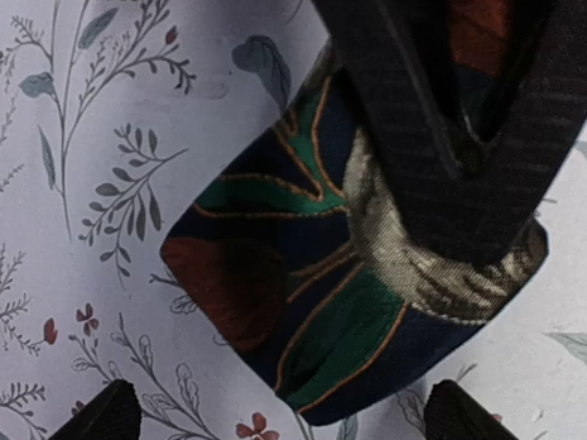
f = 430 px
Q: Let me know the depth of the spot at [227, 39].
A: 12.4 cm from the camera.
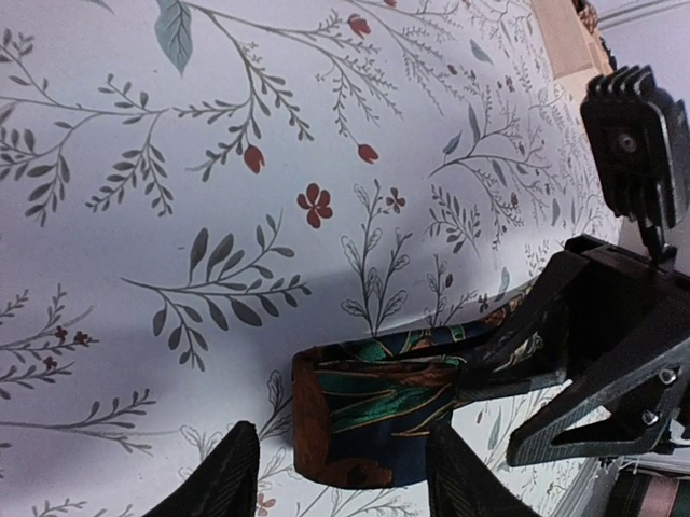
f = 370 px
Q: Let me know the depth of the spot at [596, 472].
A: 43.3 cm from the camera.
